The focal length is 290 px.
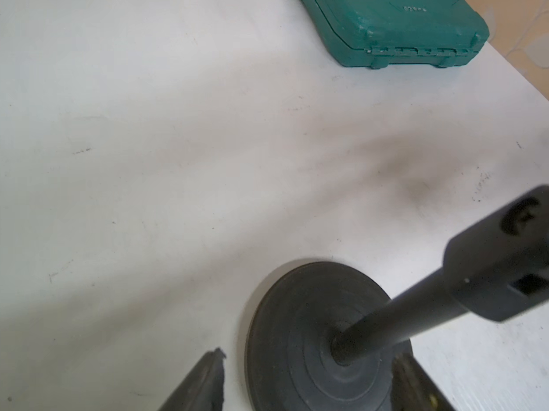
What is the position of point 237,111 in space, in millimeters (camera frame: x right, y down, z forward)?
(-32, -82, 278)

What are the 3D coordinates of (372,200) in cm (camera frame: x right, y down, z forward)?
(9.1, -0.4, 26.0)

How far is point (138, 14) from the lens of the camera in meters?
0.31

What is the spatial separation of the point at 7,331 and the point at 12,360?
1.5cm

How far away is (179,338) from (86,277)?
65mm

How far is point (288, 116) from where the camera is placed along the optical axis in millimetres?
288

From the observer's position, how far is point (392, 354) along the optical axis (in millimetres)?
192

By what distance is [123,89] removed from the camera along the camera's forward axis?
26.3 cm

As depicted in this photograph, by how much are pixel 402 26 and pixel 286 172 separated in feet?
0.74

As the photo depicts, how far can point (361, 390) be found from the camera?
0.18m

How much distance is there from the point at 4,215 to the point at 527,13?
2.523 ft

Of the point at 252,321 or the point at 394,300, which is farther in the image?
the point at 252,321

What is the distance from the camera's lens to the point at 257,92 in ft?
0.97

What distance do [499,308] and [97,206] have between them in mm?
227

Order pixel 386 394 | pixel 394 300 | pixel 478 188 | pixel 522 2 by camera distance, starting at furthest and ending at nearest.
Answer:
pixel 522 2 → pixel 478 188 → pixel 386 394 → pixel 394 300

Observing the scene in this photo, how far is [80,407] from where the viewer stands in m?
0.16

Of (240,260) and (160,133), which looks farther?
(160,133)

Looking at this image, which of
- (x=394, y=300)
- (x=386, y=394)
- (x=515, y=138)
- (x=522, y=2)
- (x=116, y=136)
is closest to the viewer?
(x=394, y=300)

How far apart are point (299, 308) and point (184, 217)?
3.98 inches

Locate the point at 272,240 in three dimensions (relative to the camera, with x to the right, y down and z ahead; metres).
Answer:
(0.000, 0.025, 0.223)

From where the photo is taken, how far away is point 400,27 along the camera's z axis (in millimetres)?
322

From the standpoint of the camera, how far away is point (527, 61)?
50.6 cm
